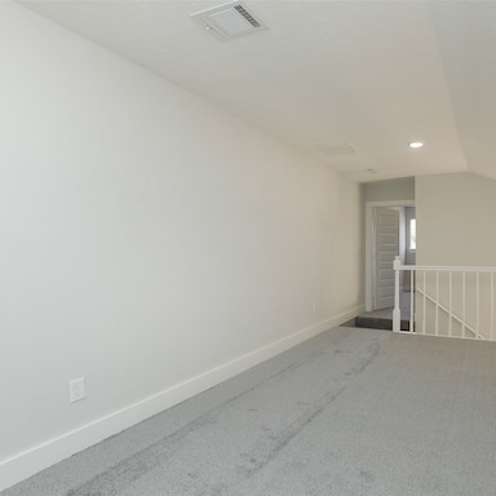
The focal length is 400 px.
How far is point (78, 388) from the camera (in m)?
2.104
